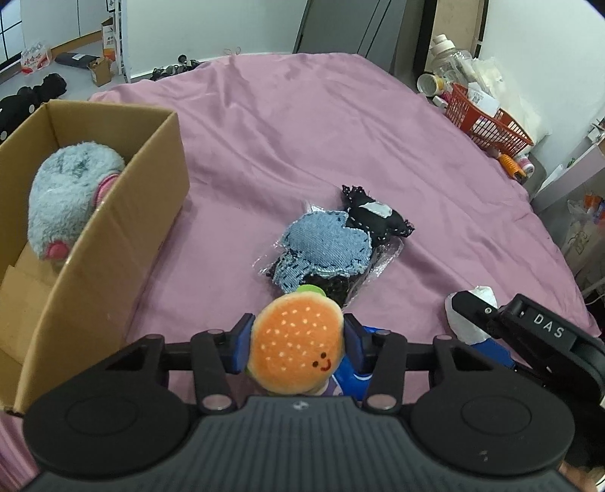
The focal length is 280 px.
Depth-wise, which is further back, the red basket at pixel column 488, row 125 or the grey furry plush at pixel column 66, row 193?
Answer: The red basket.
How far is the purple bedsheet at pixel column 303, row 133 from where the picture was taken?
Answer: 0.303 m.
In terms of depth, which comes first from the camera: the black stitched toy at pixel column 374, row 216 or the open cardboard box at pixel column 114, row 242?
Answer: The open cardboard box.
How much is the distance from the burger plush at pixel column 297, row 354 to the open cardboard box at pixel column 114, row 242?
Answer: 0.108 m.
Compare the burger plush at pixel column 297, row 354 with the spot at column 307, row 27: which one is closer to the camera?
Answer: The burger plush at pixel column 297, row 354.
